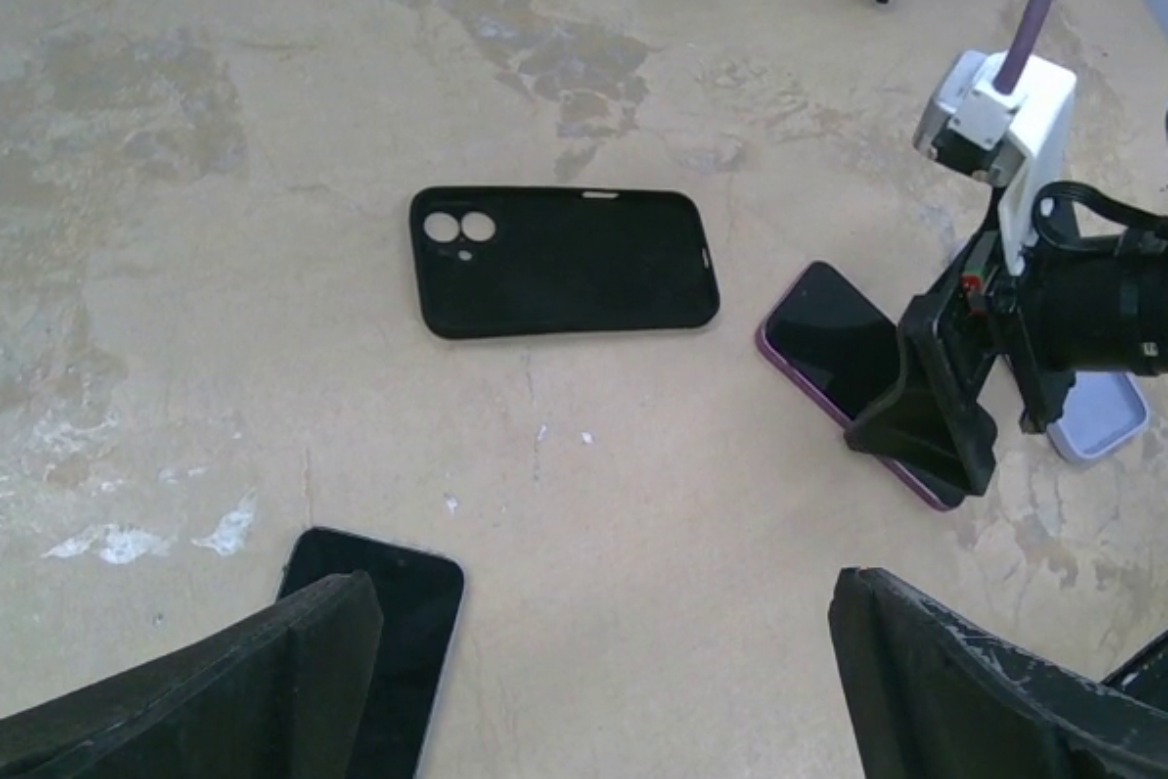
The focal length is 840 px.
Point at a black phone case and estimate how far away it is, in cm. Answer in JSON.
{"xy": [589, 263], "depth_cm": 42.1}
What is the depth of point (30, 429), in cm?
31.6
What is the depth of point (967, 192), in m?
0.54
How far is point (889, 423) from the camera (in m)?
0.40
